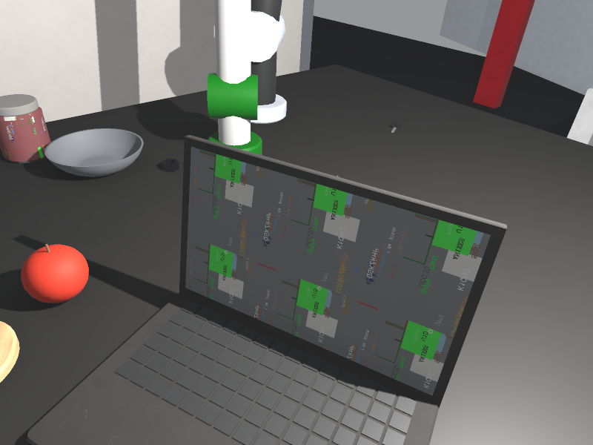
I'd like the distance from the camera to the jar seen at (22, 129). Approximately 73.4 centimetres.
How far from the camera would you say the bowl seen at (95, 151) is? Approximately 80.4 centimetres.
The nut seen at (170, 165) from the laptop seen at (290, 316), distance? Approximately 43.1 centimetres.
